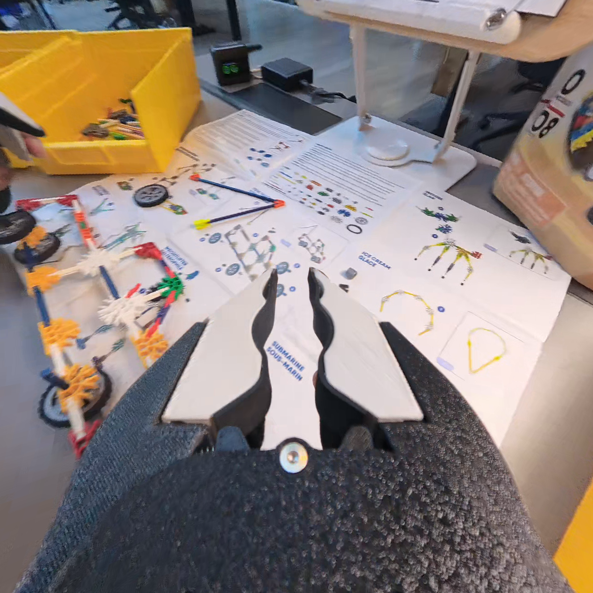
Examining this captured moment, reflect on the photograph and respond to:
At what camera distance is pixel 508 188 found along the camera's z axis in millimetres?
302

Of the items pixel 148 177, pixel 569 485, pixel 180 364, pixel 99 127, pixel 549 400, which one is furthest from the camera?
pixel 99 127

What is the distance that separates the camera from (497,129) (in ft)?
4.942

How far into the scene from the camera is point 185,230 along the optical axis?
0.313 meters

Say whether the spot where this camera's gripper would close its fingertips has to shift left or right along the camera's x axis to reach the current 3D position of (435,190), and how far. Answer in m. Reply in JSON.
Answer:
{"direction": "right", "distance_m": 0.185}

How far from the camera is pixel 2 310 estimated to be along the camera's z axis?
0.259m

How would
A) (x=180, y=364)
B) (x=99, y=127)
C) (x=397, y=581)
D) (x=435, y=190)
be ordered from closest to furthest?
(x=397, y=581) < (x=180, y=364) < (x=435, y=190) < (x=99, y=127)

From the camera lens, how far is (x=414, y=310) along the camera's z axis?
24.0cm

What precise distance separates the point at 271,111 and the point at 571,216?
1.590 feet

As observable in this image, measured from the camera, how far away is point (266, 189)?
34.9cm

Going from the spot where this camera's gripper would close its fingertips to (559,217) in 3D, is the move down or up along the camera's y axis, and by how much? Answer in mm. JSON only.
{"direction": "up", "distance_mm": 66}

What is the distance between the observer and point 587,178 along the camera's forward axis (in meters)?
0.228

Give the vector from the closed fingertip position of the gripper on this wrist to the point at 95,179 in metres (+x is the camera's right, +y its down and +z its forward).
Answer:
(-0.307, -0.164, 0.227)

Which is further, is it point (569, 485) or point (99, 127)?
point (99, 127)

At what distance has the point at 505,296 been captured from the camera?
243mm

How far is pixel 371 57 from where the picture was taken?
8.499ft

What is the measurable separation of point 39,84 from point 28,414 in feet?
1.611

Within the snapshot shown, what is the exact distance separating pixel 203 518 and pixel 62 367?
0.733ft

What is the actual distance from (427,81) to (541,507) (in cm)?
306.1

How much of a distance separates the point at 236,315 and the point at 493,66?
12.020 feet

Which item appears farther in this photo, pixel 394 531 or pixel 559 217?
pixel 559 217

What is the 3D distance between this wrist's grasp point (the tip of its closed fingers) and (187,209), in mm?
253

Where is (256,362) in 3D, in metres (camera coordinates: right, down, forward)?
(-0.012, 0.021, 0.078)

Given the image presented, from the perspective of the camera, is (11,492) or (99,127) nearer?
(11,492)

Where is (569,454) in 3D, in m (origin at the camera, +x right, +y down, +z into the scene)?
(0.191, 0.111, 0.174)

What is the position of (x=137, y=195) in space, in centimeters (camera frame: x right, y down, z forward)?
(-21.9, -13.9, 34.3)

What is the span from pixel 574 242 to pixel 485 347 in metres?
0.147
